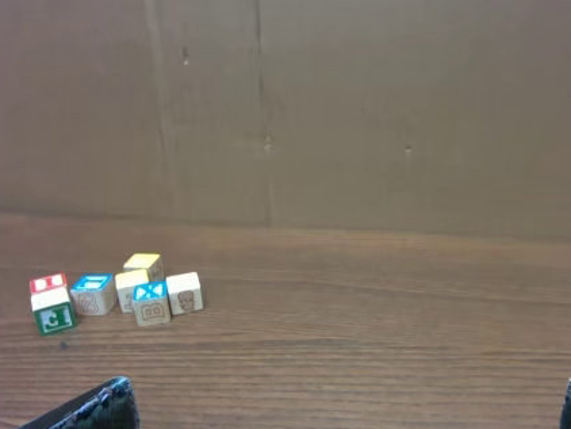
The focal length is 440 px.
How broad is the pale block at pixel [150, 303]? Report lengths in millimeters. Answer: about 31 millimeters
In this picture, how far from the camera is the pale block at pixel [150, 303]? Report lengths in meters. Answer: about 0.415 meters
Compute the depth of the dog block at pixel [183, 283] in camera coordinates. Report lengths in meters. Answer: about 0.441 meters
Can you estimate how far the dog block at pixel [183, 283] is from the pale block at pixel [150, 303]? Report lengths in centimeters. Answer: about 3.8 centimeters
